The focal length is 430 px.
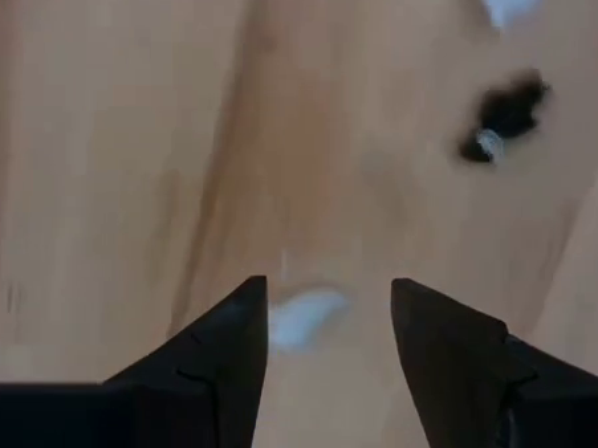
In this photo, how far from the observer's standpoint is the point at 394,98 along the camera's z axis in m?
0.151

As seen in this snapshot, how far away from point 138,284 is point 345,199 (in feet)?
0.270

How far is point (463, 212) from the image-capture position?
160 mm

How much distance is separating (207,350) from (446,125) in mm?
122

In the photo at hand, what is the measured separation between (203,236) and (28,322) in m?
0.074

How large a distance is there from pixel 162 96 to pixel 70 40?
0.113 ft

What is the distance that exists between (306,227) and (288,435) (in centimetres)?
8.6

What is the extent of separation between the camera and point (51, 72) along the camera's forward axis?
0.144 meters

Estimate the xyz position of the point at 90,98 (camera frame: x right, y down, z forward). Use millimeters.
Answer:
(-71, -43, 146)

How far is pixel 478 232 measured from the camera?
16.1 centimetres

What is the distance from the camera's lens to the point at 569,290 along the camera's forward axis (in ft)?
0.550

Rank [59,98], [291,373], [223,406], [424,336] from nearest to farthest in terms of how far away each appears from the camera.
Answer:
[223,406] < [424,336] < [59,98] < [291,373]

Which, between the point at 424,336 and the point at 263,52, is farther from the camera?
the point at 263,52

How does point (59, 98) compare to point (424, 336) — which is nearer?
point (424, 336)

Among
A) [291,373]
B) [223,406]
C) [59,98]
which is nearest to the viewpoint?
[223,406]

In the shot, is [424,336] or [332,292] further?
[332,292]

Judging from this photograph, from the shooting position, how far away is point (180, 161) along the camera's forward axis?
0.151 meters

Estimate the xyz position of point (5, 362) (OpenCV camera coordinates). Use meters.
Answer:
(-0.111, 0.053, 0.162)

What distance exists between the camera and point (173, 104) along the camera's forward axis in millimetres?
148

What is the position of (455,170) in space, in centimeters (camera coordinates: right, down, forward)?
(5.7, -2.0, 15.7)

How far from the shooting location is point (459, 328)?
0.076m

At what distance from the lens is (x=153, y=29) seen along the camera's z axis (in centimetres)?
14.3

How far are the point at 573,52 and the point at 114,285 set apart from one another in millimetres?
186
